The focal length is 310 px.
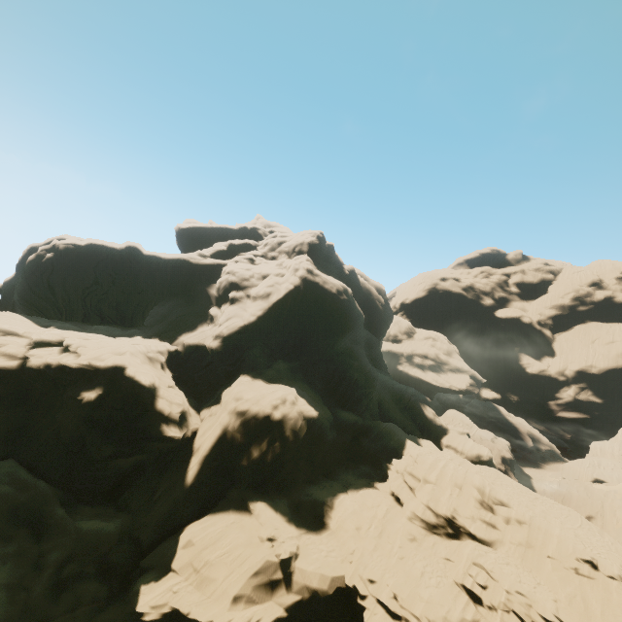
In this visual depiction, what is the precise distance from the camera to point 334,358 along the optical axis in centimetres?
4291

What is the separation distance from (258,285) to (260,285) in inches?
31.9

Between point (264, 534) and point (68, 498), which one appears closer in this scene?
point (264, 534)

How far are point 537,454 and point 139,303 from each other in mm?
92477

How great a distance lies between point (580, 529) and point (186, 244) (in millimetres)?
69993

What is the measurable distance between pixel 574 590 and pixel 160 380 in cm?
3162

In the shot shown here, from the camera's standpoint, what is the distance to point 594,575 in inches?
728

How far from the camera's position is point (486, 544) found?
2127 cm

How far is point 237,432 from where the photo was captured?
2623 centimetres

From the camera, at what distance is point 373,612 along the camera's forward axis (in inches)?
671

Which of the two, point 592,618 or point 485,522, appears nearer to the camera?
point 592,618

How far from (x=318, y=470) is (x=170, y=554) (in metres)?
13.6

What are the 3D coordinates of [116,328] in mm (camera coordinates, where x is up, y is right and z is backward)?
(-2094, -23986, -38281)

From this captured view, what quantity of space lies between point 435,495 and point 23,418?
109 feet

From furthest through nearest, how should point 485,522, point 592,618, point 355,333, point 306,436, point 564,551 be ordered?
1. point 355,333
2. point 306,436
3. point 485,522
4. point 564,551
5. point 592,618

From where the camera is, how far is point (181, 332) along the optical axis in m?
36.9

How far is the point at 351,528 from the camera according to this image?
22359 millimetres

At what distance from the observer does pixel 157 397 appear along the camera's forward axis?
2505 cm

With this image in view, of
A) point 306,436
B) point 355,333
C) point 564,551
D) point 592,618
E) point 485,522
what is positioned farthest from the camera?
point 355,333

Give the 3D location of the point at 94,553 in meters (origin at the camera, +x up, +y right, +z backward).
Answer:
(-15.42, -13.75, -19.78)

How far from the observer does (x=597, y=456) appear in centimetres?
6869

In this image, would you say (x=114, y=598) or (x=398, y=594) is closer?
(x=398, y=594)

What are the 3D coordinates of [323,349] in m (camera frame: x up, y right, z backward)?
(-5.16, 1.63, -41.81)
